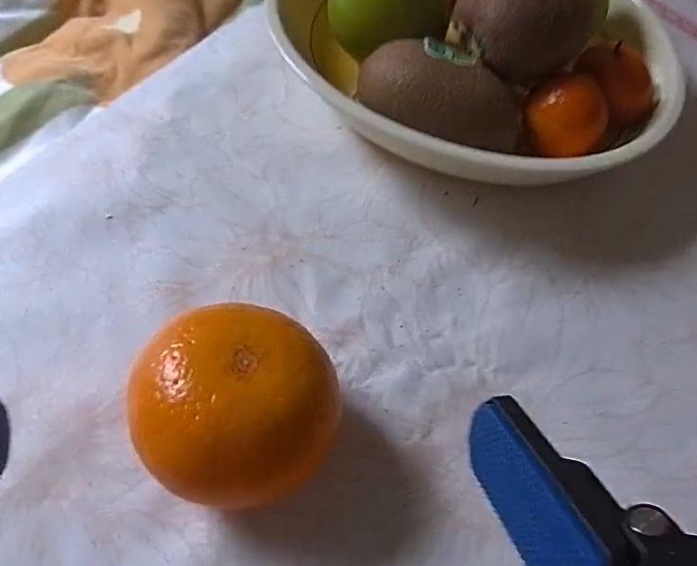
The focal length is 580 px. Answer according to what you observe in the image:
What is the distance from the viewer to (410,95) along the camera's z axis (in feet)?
0.62

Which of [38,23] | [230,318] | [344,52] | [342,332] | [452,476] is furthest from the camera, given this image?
[38,23]

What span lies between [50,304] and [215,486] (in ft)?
0.34

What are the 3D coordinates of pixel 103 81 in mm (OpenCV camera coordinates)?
(-232, -194, 495)

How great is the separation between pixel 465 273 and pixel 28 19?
1.933ft

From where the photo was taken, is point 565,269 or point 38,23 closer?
point 565,269

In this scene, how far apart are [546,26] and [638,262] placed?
0.317ft

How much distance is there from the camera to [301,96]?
0.24m

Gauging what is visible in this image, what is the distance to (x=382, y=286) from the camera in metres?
0.20

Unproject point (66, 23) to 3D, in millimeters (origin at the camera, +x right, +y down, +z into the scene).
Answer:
(-306, -289, 540)

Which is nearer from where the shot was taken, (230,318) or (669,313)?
(230,318)

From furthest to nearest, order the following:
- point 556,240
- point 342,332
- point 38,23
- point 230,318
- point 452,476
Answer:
point 38,23 > point 556,240 > point 342,332 > point 452,476 > point 230,318

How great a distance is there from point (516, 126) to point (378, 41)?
0.07 metres

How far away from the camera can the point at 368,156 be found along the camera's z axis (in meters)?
0.23

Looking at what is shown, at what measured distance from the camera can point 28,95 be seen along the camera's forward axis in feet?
1.52

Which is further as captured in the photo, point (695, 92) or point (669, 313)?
point (695, 92)

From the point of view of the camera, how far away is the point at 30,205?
211 mm

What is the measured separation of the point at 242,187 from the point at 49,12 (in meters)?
0.51

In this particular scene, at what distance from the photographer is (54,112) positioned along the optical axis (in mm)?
464

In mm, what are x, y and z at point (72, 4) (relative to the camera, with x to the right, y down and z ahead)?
(-307, -321, 550)

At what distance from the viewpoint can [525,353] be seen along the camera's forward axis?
19.0 centimetres

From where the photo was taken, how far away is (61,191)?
214mm

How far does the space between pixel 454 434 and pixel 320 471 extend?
0.04 metres
